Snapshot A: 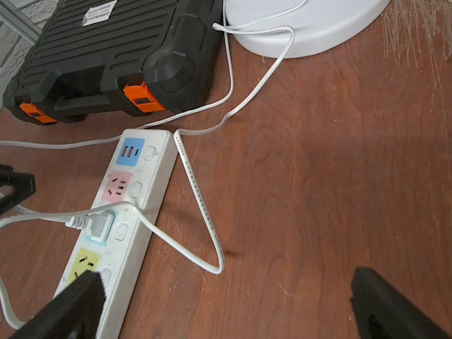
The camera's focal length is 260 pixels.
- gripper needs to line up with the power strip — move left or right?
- Left.
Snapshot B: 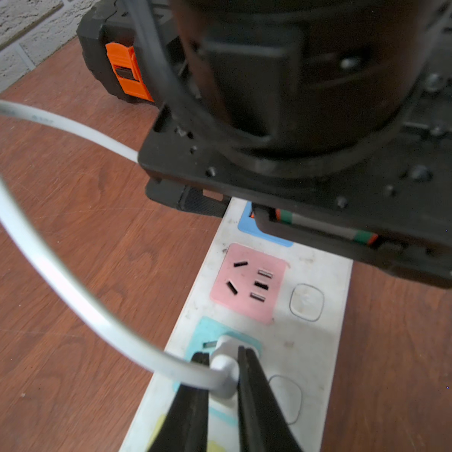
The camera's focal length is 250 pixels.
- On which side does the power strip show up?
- Right.
